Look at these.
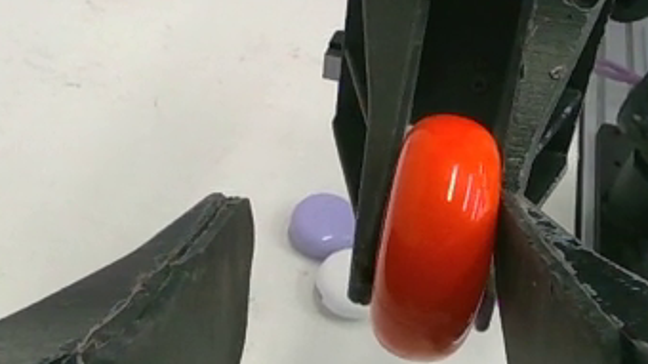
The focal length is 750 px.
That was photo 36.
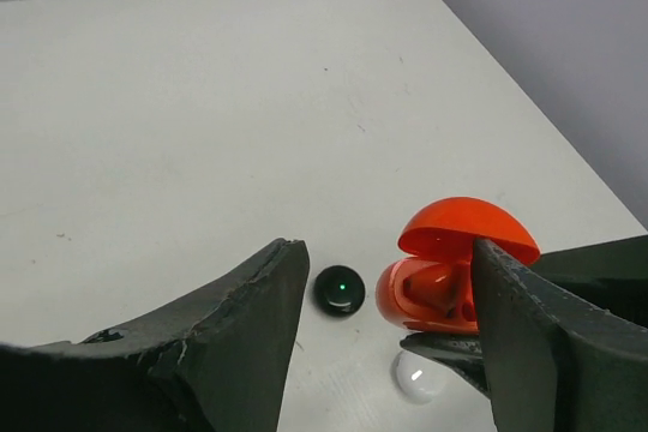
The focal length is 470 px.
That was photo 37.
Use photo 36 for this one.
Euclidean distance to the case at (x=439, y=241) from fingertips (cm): 2.4
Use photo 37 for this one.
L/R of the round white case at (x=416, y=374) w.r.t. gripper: right
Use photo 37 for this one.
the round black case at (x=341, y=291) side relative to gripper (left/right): left
